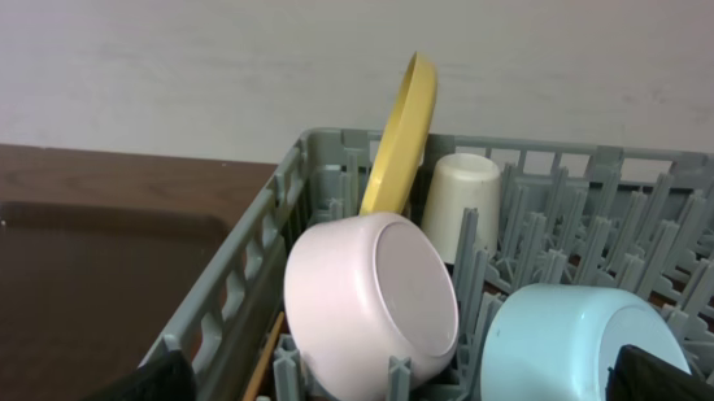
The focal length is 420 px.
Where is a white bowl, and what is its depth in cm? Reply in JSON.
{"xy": [368, 290], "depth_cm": 20.7}
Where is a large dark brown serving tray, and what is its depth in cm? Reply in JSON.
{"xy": [94, 267], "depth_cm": 37.9}
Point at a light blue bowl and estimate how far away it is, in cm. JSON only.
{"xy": [564, 326], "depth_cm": 18.4}
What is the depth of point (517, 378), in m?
0.184
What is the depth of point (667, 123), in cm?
56.2
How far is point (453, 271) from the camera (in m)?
0.380
